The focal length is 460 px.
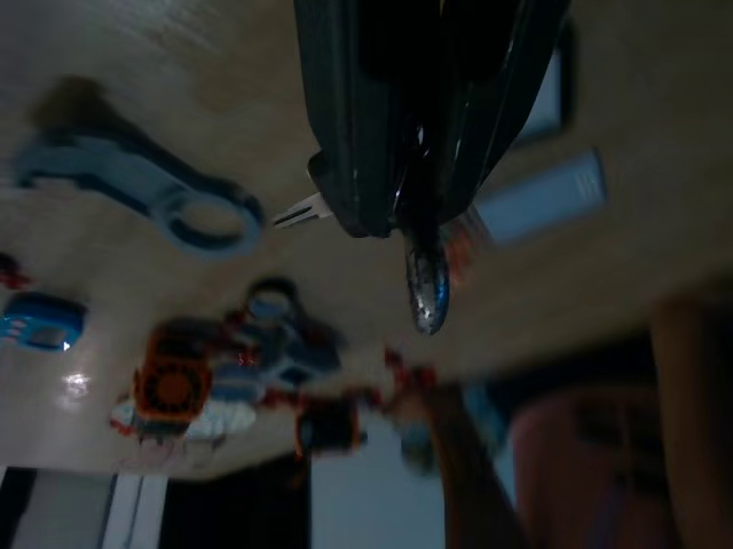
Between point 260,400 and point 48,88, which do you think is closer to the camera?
point 48,88

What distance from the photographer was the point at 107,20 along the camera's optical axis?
205 mm

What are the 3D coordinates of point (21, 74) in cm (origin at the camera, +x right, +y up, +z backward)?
(-17.2, 10.3, -22.4)

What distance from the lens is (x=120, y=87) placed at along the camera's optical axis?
234 millimetres

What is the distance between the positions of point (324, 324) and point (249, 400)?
23.9 centimetres

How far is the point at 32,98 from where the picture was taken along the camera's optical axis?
235 millimetres

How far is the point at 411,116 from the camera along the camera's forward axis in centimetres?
7.1

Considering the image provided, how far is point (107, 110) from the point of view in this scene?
244 millimetres

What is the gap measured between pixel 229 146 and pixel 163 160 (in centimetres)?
4.3

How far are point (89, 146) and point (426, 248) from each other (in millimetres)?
258

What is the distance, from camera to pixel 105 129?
254 mm

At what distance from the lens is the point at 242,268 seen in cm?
38.4

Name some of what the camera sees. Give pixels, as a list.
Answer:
- metal ring [424, 288]

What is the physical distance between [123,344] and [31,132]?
30.3cm

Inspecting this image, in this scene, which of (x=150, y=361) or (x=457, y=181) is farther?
(x=150, y=361)

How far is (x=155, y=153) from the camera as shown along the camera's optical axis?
0.271 metres

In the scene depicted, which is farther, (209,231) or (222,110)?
(209,231)

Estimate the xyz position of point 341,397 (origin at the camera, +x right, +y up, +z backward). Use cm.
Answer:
(-3.8, -17.7, -69.8)
